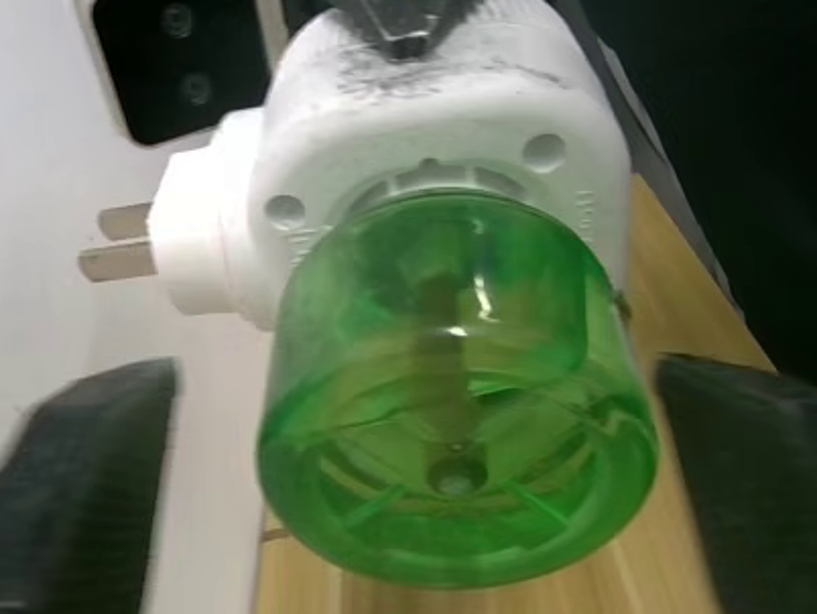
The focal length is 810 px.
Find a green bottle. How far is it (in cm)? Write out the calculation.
Location: (460, 434)
Opposite edges: (380, 207), (498, 583)
Apparent size = sqrt((498 - 380)^2 + (583 - 207)^2) = 394 px
Actual size: about 4.9 cm
Depth = focal length * actual size / apparent size = 810 * 4.9 / 394 = 10.1 cm
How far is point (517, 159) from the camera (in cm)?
10.5
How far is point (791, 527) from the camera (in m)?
0.071
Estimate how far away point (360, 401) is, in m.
0.090
